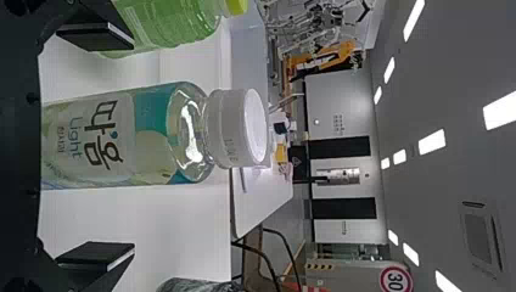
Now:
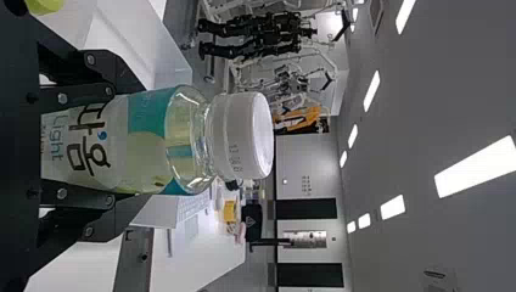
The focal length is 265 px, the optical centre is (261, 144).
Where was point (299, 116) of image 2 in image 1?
[332, 52]
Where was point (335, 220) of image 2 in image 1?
[369, 158]
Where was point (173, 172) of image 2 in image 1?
moved
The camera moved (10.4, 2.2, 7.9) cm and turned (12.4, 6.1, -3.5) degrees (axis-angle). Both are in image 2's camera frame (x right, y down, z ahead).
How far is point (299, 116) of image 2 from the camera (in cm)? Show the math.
In image 1: (332, 52)
Lens distortion: small
Without the rotation = (332, 52) rotated by (-12.4, -6.1, 3.5) degrees = (303, 117)
Shift in x = 303 − 299 = 4 px, too small to triangulate
Depth by eye ≈ 497.4 cm
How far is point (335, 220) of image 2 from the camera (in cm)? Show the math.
In image 1: (369, 158)
Lens distortion: small
Without the rotation = (369, 158) rotated by (-12.4, -6.1, 3.5) degrees = (338, 221)
Shift in x = 338 − 335 = 3 px, too small to triangulate
Depth by eye ≈ 784.7 cm
